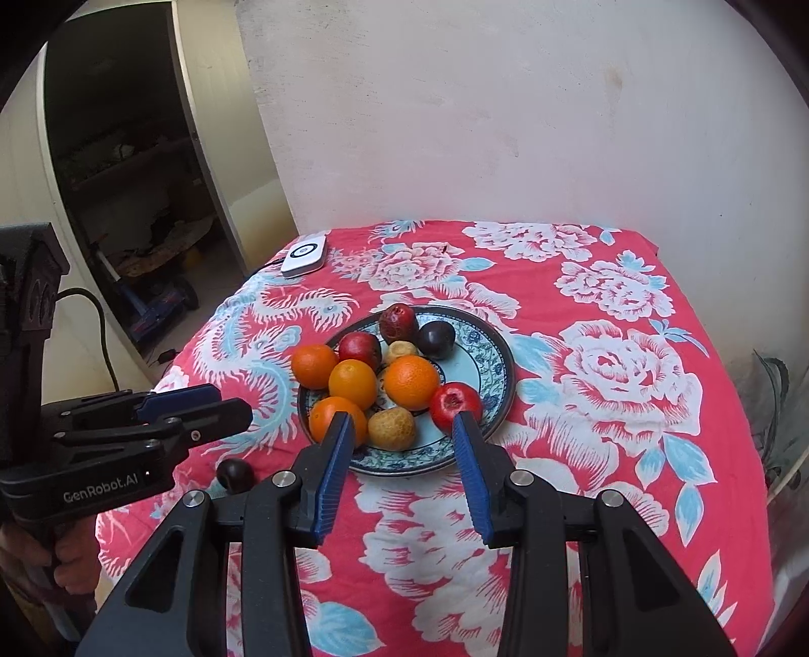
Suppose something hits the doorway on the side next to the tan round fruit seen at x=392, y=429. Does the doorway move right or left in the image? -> Left
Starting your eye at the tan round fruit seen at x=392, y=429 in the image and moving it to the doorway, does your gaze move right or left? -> Left
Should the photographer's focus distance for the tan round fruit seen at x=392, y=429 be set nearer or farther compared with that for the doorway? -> Nearer
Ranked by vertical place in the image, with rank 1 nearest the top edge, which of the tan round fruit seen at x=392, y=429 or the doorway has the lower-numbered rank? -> The doorway
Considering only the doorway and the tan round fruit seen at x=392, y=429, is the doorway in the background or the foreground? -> The background
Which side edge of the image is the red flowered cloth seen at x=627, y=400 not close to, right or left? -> Left
